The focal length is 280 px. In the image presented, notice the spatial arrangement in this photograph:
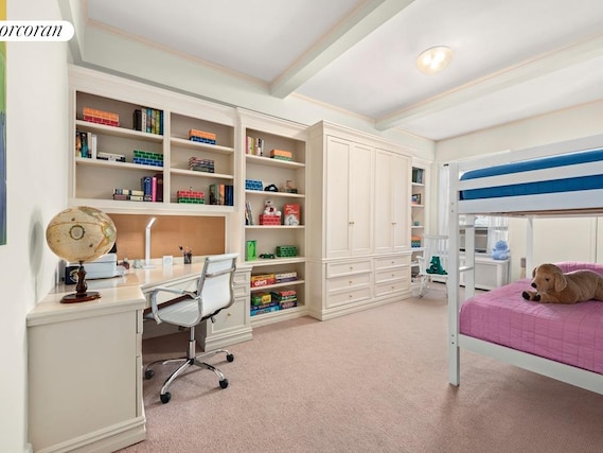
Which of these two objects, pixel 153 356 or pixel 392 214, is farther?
pixel 392 214

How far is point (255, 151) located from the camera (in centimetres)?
315

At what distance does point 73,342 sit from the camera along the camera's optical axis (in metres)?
1.28

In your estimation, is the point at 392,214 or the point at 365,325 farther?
the point at 392,214

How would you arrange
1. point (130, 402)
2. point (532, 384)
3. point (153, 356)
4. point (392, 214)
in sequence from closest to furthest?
point (130, 402) → point (532, 384) → point (153, 356) → point (392, 214)

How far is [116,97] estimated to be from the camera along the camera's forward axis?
2.31 metres

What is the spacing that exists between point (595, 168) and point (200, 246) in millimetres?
3027

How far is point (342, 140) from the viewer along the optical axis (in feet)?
11.4

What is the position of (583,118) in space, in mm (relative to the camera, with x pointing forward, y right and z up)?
(3826, 3814, 1464)

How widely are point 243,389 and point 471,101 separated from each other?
13.6 feet

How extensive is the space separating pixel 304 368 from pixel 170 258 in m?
1.58

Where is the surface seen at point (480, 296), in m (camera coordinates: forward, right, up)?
(1.93, 1.23, -0.48)

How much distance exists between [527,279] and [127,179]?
3.73 metres

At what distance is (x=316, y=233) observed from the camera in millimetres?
3388

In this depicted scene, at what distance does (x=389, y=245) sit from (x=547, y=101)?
278 cm

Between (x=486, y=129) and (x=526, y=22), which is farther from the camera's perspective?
(x=486, y=129)

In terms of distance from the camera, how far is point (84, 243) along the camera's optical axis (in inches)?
53.1

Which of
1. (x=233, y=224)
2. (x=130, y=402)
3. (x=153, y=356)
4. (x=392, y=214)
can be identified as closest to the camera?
(x=130, y=402)

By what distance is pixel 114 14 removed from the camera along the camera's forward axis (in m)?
2.22

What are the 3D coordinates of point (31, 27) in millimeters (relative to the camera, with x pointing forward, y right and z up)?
(536, -529, 389)

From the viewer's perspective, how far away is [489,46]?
2602 mm

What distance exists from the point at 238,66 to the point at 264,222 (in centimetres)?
169

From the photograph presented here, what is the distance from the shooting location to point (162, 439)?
1.44m
